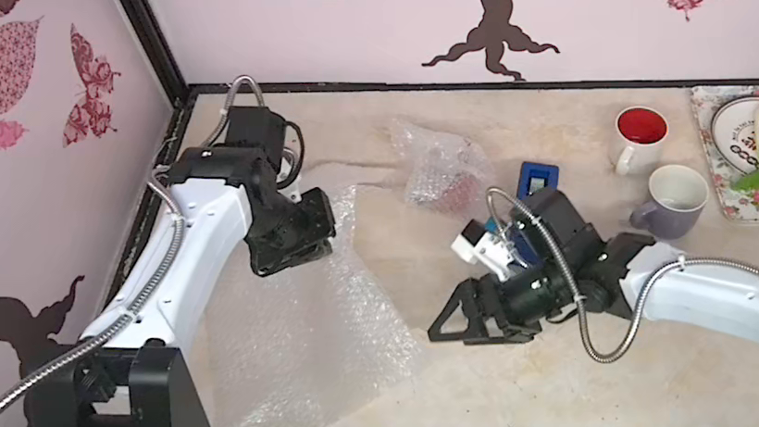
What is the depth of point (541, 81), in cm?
125.0
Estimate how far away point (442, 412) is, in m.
0.864
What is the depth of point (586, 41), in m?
1.226
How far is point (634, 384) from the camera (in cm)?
88.5
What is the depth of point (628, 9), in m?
1.169
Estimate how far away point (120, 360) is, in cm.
44.8
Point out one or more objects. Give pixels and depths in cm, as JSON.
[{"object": "lavender mug", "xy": [677, 196], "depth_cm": 104.7}, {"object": "white mug red interior", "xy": [640, 132], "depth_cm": 107.5}]
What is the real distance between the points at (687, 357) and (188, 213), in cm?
68.0
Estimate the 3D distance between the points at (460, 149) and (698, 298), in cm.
49.2
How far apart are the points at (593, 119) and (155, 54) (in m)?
0.773
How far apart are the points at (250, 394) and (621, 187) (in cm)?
63.5
